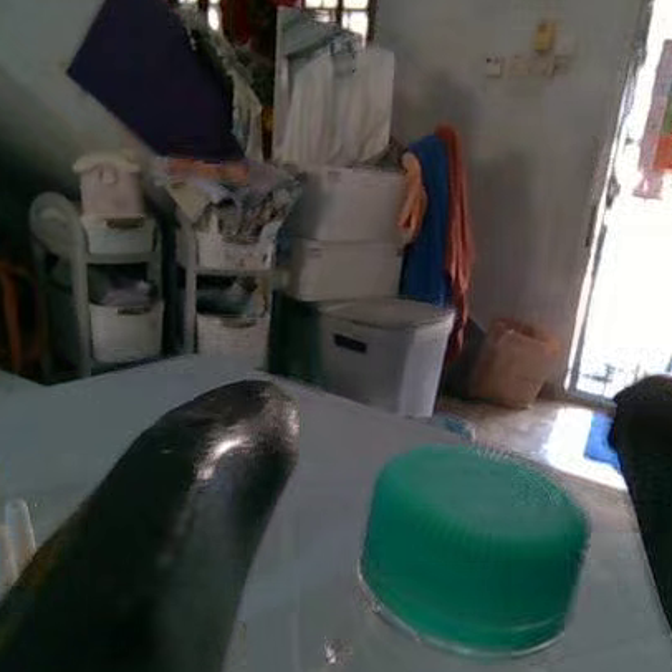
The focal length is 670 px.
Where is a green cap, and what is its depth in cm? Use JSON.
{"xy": [474, 552], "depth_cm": 8.2}
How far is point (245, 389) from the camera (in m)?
0.088
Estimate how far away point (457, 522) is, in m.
0.083
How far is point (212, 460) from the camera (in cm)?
6.9
